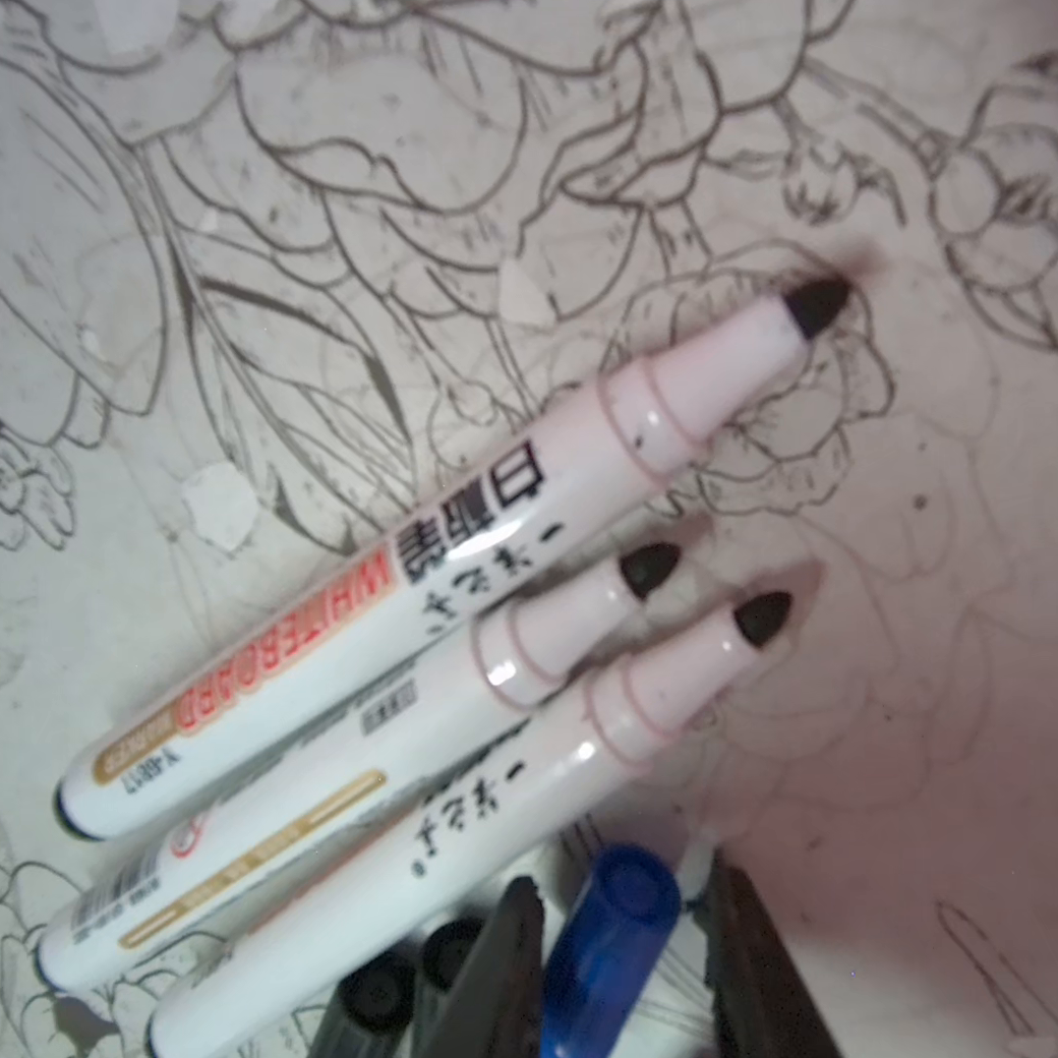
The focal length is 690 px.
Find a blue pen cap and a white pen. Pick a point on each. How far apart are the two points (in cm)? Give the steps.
Blue pen cap: at (613, 936), depth ≈ 9.0 cm
White pen: at (587, 746), depth ≈ 8.1 cm
Gap in the image plane ≈ 2.7 cm
Depth gap = 9.0 - 8.1 = 0.9 cm
Straight-line distance = sqrt(gap in the image plane^2 + depth gap^2) = sqrt(2.7^2 + 0.9^2) = 2.8 cm
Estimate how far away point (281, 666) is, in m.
0.085
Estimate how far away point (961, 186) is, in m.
0.068
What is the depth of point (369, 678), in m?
0.087
